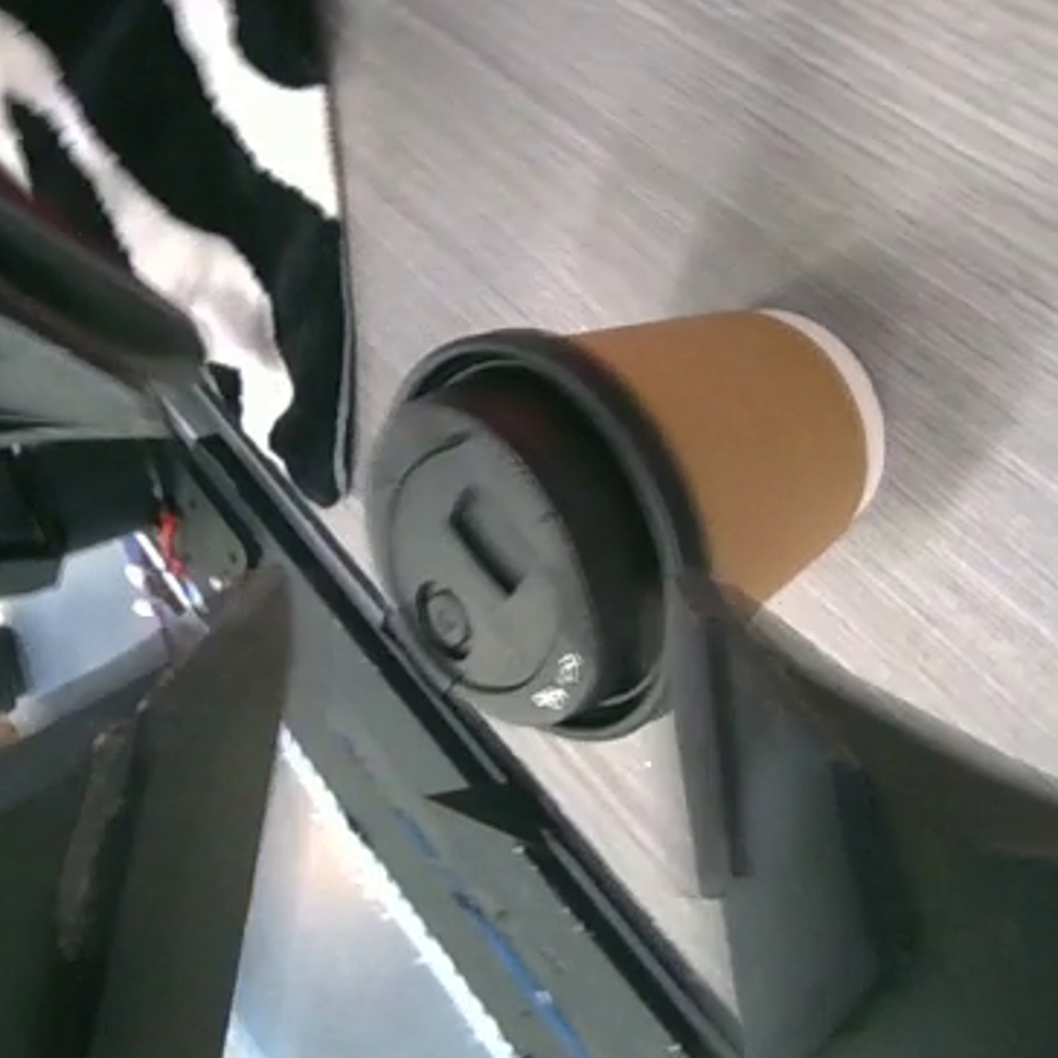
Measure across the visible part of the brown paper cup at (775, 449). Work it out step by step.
Physical size ≈ 6.0 cm
Endpoints: (696, 318), (832, 544)
Apparent size = √((832 - 696)² + (544 - 318)²) = 264 px
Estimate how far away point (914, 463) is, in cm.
26.7
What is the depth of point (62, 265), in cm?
24.6
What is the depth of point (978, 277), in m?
0.241
